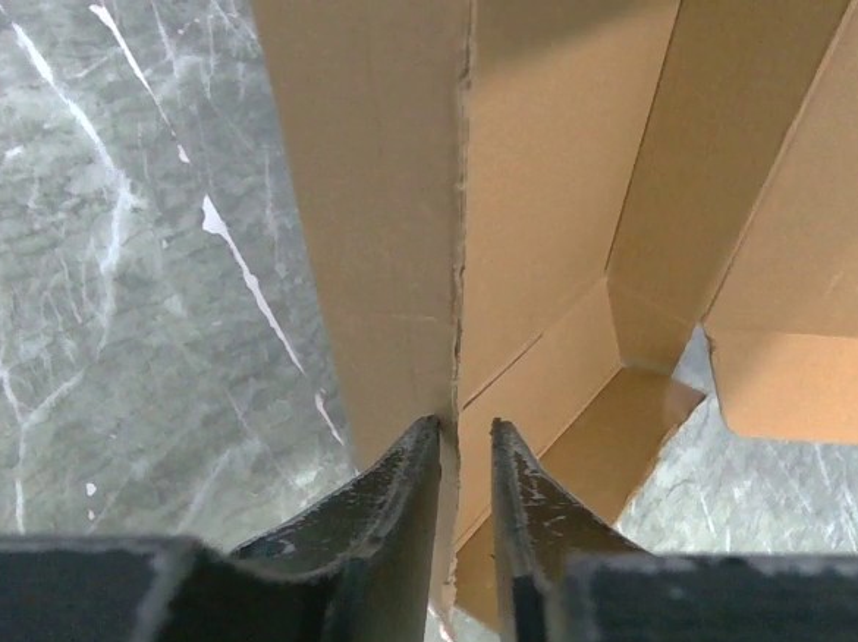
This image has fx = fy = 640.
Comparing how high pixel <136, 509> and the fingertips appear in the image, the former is lower.
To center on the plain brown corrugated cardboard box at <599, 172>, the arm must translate right.
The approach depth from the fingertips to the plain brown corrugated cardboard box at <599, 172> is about 150 millimetres.
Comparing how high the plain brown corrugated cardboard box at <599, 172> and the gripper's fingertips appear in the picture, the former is higher.
